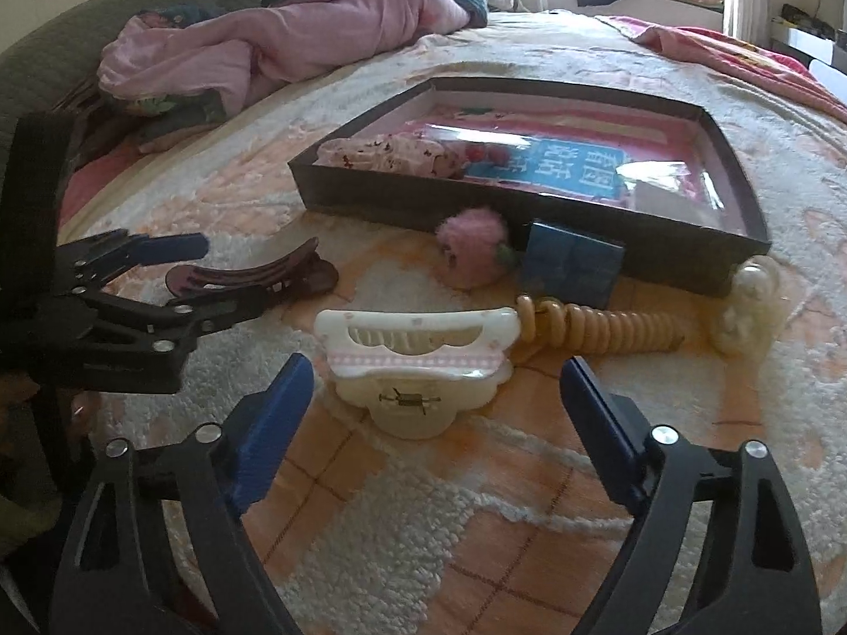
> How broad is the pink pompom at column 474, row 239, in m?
Probably around 0.029 metres.
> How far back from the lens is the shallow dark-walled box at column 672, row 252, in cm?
Depth: 14.3 centimetres.
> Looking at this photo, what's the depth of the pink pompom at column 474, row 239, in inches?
It's 6.1 inches away.
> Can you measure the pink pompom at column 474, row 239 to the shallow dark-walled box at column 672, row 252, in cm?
That's roughly 9.6 centimetres.
